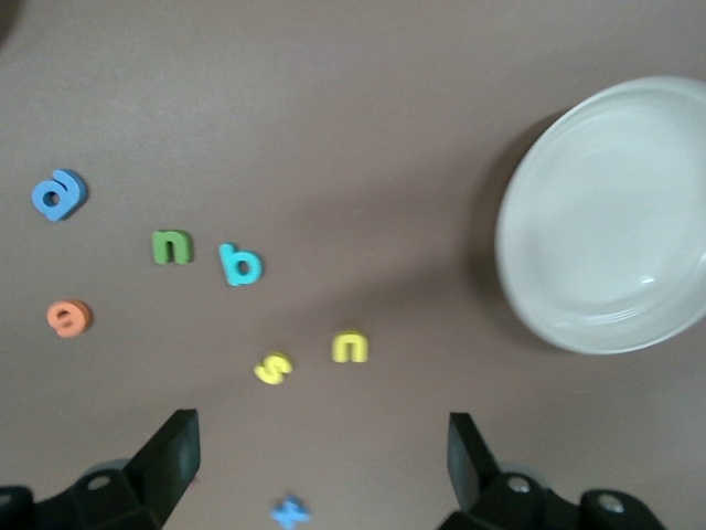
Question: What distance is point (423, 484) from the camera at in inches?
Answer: 15.1

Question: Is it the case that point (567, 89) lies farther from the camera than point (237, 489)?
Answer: no

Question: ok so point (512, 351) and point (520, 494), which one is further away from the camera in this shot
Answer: point (512, 351)

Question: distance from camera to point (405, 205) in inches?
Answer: 12.4

